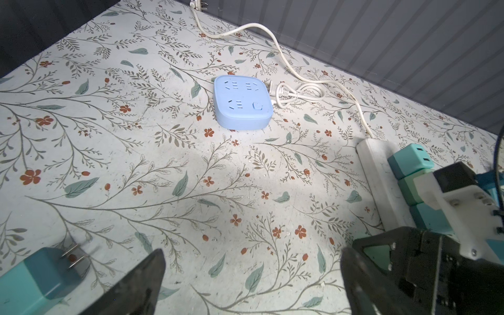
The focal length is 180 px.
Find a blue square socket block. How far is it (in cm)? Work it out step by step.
Location: (243, 102)
Opposite edges: (214, 102), (271, 102)
Size in pixels = 271 − 214 = 57 px
Real size ≈ 9.9 cm
Distance = focal length × real size / size in pixels = 180 × 9.9 / 57 = 31.3 cm
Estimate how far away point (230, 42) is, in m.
0.422
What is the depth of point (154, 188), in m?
0.227
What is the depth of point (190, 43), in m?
0.383
